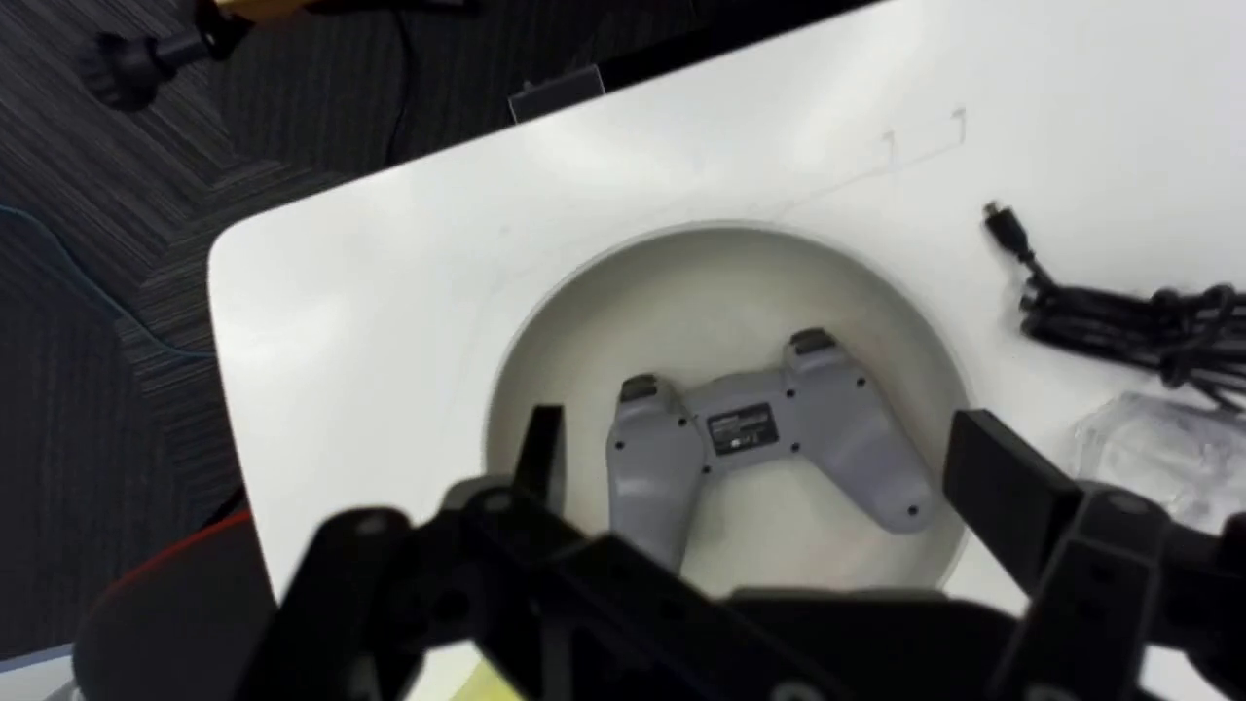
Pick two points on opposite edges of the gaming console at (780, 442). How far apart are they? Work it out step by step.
Real size ≈ 13.1 cm
Endpoints: (607, 468), (896, 425)
Size in the image = √((896 - 607)² + (468 - 425)²) = 292 px
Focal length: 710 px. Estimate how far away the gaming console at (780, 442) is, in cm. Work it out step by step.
Depth = focal length × real size / size in the image = 710 × 13.1 / 292 = 31.9 cm
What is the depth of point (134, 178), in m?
1.17
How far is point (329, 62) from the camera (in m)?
1.11
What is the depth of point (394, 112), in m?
1.12
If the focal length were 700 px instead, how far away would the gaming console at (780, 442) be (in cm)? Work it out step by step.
Depth = focal length × real size / size in the image = 700 × 13.1 / 292 = 31.4 cm
